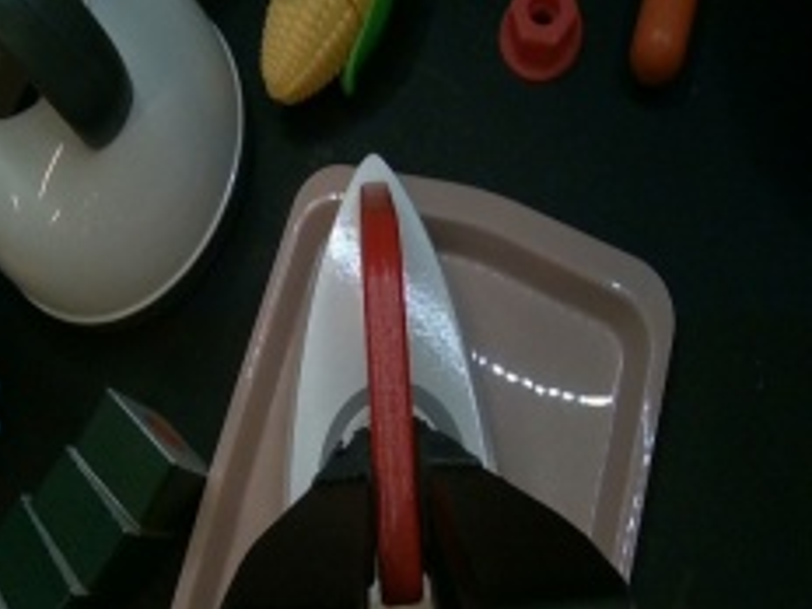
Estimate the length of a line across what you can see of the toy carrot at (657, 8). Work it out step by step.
Actual span: about 1.8 cm
Endpoints: (640, 4), (691, 16)
Apparent span = sqrt((691 - 640)^2 + (16 - 4)^2) = 52 px
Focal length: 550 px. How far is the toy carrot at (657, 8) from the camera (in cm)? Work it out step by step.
Depth = focal length * actual span / apparent span = 550 * 1.8 / 52 = 19.0 cm
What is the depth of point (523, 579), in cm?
7.7
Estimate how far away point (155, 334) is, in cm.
23.4
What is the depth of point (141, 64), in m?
0.19
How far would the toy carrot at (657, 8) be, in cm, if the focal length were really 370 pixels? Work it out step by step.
Depth = focal length * actual span / apparent span = 370 * 1.8 / 52 = 12.8 cm
